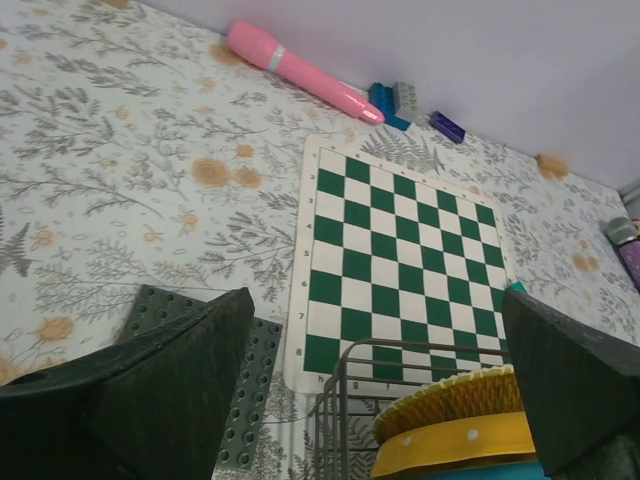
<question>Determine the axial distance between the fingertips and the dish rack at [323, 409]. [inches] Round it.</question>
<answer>2 inches</answer>
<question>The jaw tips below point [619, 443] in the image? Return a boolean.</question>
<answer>false</answer>
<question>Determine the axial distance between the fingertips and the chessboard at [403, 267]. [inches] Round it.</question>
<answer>9 inches</answer>
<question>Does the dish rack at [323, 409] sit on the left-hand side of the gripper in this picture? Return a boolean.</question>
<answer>true</answer>
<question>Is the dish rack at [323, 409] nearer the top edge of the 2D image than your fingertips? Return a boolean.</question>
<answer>false</answer>
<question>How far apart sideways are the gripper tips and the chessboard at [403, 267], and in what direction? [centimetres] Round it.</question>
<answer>3 centimetres to the right</answer>
